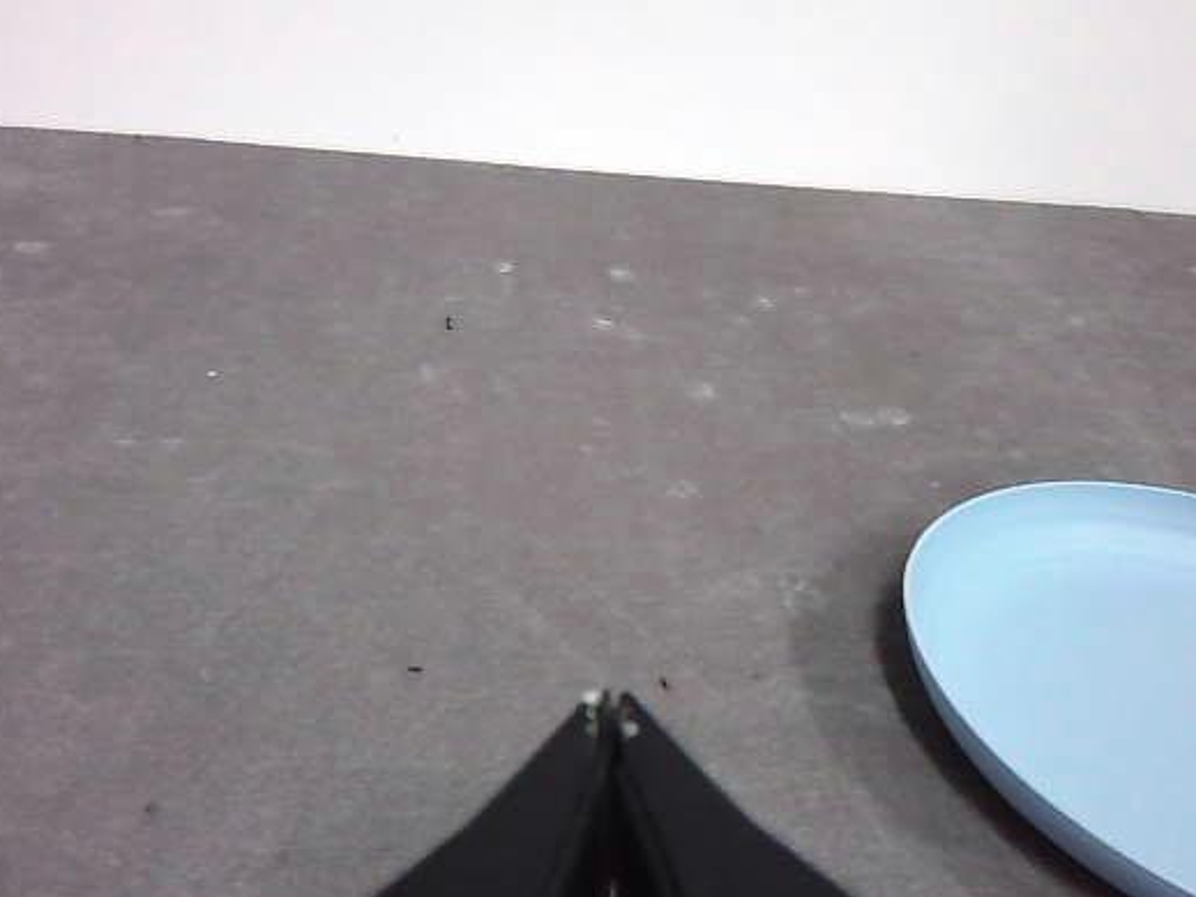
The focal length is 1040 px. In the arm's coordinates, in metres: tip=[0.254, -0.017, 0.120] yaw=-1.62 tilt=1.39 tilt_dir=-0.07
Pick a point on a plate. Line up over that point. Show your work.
Plate: pixel (1144, 692)
Going straight down, the gripper lands: below the image
Offset right in the image ≈ 0.176 m
Offset up in the image ≈ 0.149 m
Image right, in the arm's axes = (cos(yaw), sin(yaw)) = (cos(-1.62), sin(-1.62)) = (-0.049, -0.999)
Image up, in the arm's axes = (-sin(yaw), cos(yaw)) = (0.999, -0.049)
Move = offset right · image right + offset up · image up = 0.176 · (-0.049, -0.999) + 0.149 · (0.999, -0.049) = (0.140, -0.183) m
Target = tip + move = (0.254, -0.017) + (0.140, -0.183) = (0.394, -0.200) m
Distance to move = √(0.140² + (-0.183)²) = 0.230 m
Lined up to begin with (within 0.02 m)? 0.230 ≥ 0.02, so no
